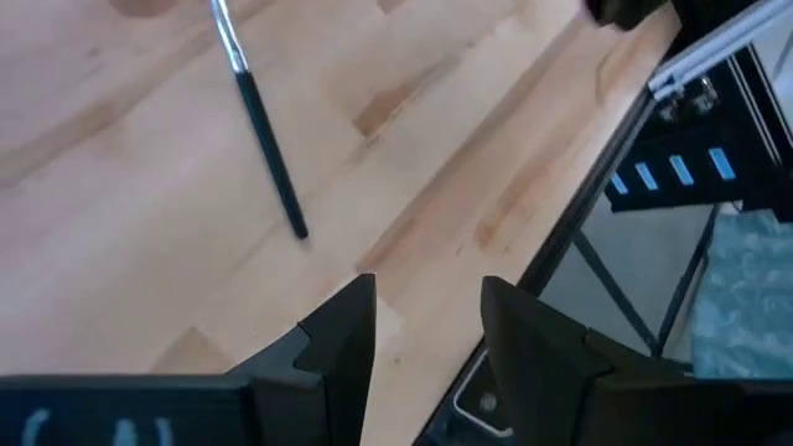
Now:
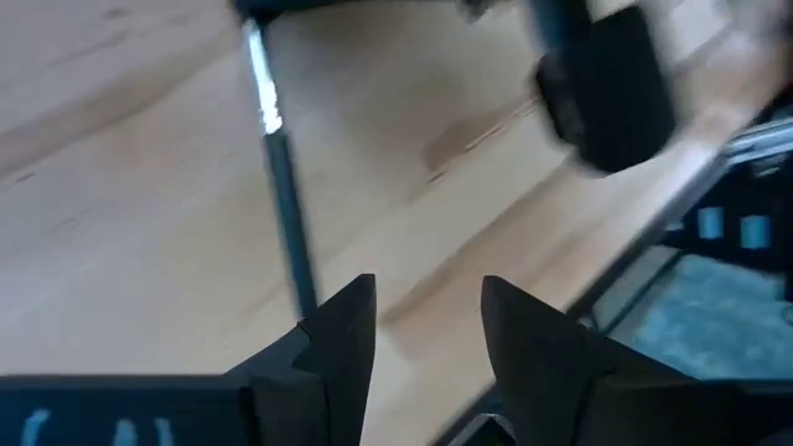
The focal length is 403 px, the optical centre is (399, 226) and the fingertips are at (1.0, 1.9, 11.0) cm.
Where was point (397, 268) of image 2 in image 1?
[366, 218]
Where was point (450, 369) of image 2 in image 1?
[438, 318]
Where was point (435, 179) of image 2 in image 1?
[373, 142]
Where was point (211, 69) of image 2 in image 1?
[180, 72]
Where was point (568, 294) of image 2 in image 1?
[543, 226]
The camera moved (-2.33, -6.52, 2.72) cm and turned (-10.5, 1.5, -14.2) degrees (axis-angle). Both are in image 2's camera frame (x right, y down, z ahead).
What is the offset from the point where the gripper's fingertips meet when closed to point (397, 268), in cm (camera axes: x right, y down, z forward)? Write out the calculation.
Match in image 1: (366, 218)
Lens distortion: small
With the camera's turn undone = (366, 218) rotated by (10.5, -1.5, 14.2) degrees = (367, 134)
Shift in y = 134 - 268 = -134 px
Pixels from centre = 134 - 226 = -92 px
Depth = (focal length * move down - pixels from centre * move ahead) / shift = (403 * (-6.52) - (-92) * 2.72) / (-134) = (-2627.56 - (-250.24)) / (-134) = -2377.32 / (-134) = 17.7 cm
Right of the camera = (x - centre x) * depth / focal length = (397 - 399) * 17.7 / 403 = -0.1 cm
Down from the camera = (y - centre y) * depth / focal length = (268 - 226) * 17.7 / 403 = 1.8 cm
From the fingertips = (right, down, depth) - fingertips = (-0.1, 1.8, 17.7) - (1.0, 1.9, 11.0) = (-1.1, -0.1, 6.7) cm
Is that point where the fingertips would close? no
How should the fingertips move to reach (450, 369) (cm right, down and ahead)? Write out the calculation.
Match in image 1: (438, 318)
Lens distortion: small
With the camera's turn undone = (438, 318) rotated by (10.5, -1.5, 14.2) degrees = (412, 248)
Shift in y = 248 - 369 = -121 px
Pixels from centre = 248 - 226 = 22 px
Depth = (focal length * move down - pixels from centre * move ahead) / shift = (403 * (-6.52) - 22 * 2.72) / (-121) = (-2627.56 - 59.84) / (-121) = -2687.4 / (-121) = 22.2 cm
Right of the camera = (x - centre x) * depth / focal length = (450 - 399) * 22.2 / 403 = 2.8 cm
Down from the camera = (y - centre y) * depth / focal length = (369 - 226) * 22.2 / 403 = 7.9 cm
From the fingertips = (right, down, depth) - fingertips = (2.8, 7.9, 22.2) - (1.0, 1.9, 11.0) = (1.8, 6.0, 11.2) cm
Is that point where the fingertips would close? no
